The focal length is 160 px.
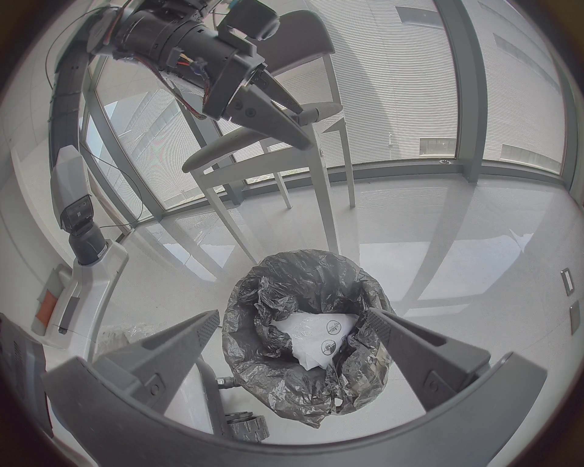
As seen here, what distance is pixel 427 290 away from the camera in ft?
1.098

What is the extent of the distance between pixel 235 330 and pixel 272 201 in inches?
32.16

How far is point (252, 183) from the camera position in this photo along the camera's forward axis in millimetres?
1118

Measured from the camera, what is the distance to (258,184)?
42.42 inches

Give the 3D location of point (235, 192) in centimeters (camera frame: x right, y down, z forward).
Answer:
(-39.4, -29.1, 105.6)

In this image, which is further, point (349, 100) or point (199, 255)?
point (199, 255)

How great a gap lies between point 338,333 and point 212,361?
1.440 feet

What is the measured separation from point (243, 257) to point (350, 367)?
24.33 inches

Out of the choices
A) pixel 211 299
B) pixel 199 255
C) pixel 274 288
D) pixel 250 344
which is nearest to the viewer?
pixel 250 344

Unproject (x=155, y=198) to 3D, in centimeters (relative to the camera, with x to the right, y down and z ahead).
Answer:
(-172.1, -44.5, 158.4)

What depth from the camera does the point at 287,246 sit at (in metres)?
0.642

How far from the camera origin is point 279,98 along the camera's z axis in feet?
0.518

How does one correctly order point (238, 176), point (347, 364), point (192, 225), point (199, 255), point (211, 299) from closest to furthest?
point (347, 364)
point (238, 176)
point (211, 299)
point (199, 255)
point (192, 225)

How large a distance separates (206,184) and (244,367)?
1.362 feet

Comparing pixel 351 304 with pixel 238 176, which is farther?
pixel 238 176

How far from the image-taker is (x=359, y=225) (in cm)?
59.3

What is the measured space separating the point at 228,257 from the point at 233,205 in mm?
519

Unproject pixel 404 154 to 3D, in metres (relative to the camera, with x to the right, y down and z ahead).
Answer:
(0.648, -0.453, 0.716)

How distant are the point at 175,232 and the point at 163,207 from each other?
0.861 metres

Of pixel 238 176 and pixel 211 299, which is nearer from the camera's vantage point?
pixel 238 176

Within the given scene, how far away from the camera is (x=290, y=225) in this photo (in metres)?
0.731

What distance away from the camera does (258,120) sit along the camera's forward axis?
9.9 centimetres

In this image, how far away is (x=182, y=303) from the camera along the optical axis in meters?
0.592
